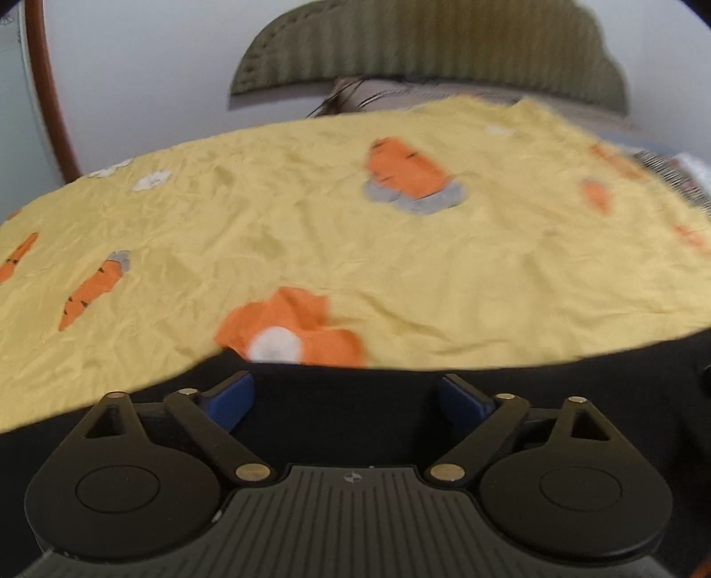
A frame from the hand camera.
Q: Camera distance of the pillow located at 400,96 in centimeters?
A: Along the camera's viewing axis, the pillow located at 400,96 is 75.1 cm out.
Q: Which is closest to the camera between the green padded headboard located at 427,49 and the yellow bedspread located at 400,249?
A: Comparing the green padded headboard located at 427,49 and the yellow bedspread located at 400,249, the smaller distance from the camera belongs to the yellow bedspread.
Q: Can you tell how far pixel 413,390 is from the camera in centimeters?
A: Pixel 413,390 is at a depth of 14.3 cm.
Q: Which has the lower depth value, pixel 531,450 or pixel 349,116?
A: Between pixel 531,450 and pixel 349,116, the one more in the foreground is pixel 531,450.
Q: The yellow bedspread located at 400,249 and the green padded headboard located at 427,49: distance in centimeters?
A: The yellow bedspread located at 400,249 and the green padded headboard located at 427,49 sit about 113.9 cm from each other.
Q: Is it pixel 225,114 or pixel 378,148 that's farther from the camera?
A: For pixel 225,114 versus pixel 378,148, the deeper object is pixel 225,114.
Q: From this vantage point, how far off is pixel 291,111 in centimeters?
A: The z-distance from the camera to pixel 291,111 is 105.4 cm.
